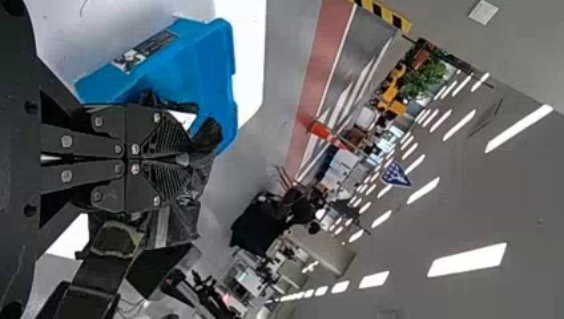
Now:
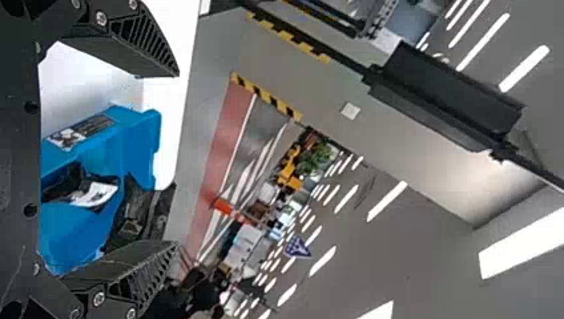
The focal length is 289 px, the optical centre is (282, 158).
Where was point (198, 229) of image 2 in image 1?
[296, 151]
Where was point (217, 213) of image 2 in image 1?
[314, 137]
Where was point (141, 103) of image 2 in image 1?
[211, 12]
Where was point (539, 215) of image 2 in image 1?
out of view
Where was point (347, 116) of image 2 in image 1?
[478, 20]
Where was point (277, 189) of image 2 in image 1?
[377, 114]
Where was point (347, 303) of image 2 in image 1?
[448, 236]
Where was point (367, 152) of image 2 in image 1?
[499, 67]
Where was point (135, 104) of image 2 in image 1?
[202, 14]
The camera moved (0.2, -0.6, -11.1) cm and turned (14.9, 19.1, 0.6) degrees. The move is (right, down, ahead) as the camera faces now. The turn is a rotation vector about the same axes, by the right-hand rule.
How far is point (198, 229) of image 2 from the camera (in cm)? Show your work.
Match in image 1: (296, 151)
Lens distortion: small
Corrected for the turn = (296, 151) rotated by (-14.9, -19.1, -0.6) degrees = (196, 230)
Parallax in x = 196 - 198 = -2 px, too small to triangulate
Depth by eye ≈ 538.1 cm
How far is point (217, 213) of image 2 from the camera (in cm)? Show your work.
Match in image 1: (314, 137)
Lens distortion: small
Corrected for the turn = (314, 137) rotated by (-14.9, -19.1, -0.6) degrees = (216, 214)
Parallax in x = 216 - 217 = -1 px, too small to triangulate
Depth by eye ≈ 602.4 cm
